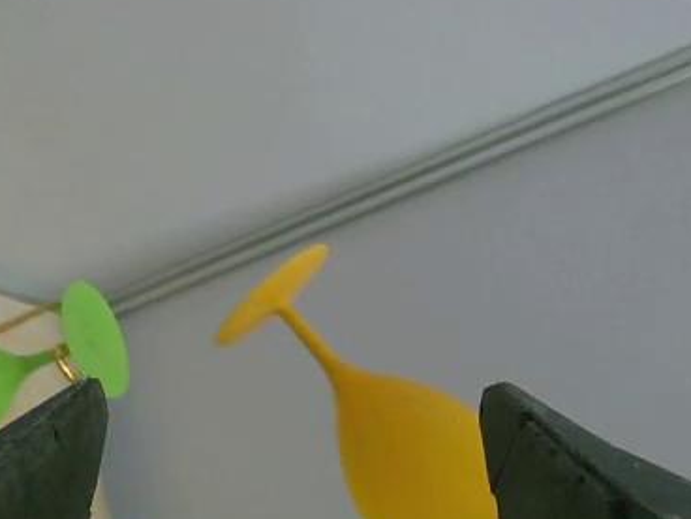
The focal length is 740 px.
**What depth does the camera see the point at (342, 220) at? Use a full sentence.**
From the lens, the point at (342, 220) is about 94.1 cm away.

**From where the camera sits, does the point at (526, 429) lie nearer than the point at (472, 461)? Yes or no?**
Yes.

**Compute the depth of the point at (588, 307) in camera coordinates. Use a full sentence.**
Seen from the camera, the point at (588, 307) lies at a depth of 85.1 cm.

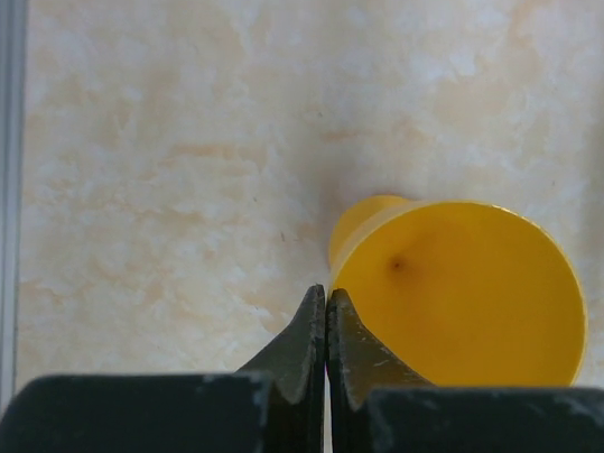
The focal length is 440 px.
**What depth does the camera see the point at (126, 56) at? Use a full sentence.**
From the lens, the point at (126, 56) is about 34.1 cm away.

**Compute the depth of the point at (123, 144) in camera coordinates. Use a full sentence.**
Seen from the camera, the point at (123, 144) lies at a depth of 34.3 cm.

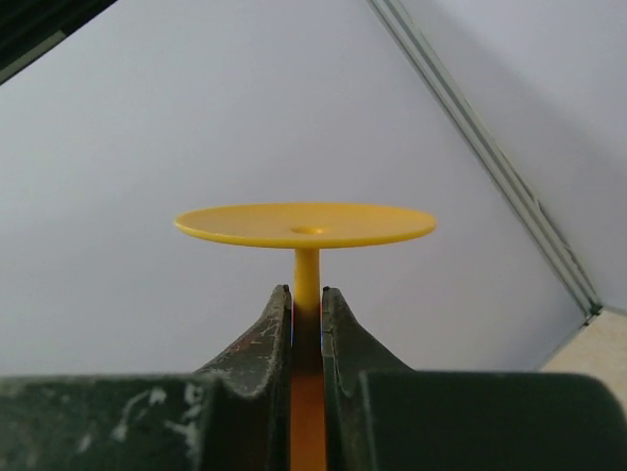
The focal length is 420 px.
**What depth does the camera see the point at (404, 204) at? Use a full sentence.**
From the lens, the point at (404, 204) is about 74.2 cm away.

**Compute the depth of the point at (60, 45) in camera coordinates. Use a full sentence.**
Seen from the camera, the point at (60, 45) lies at a depth of 63.4 cm.

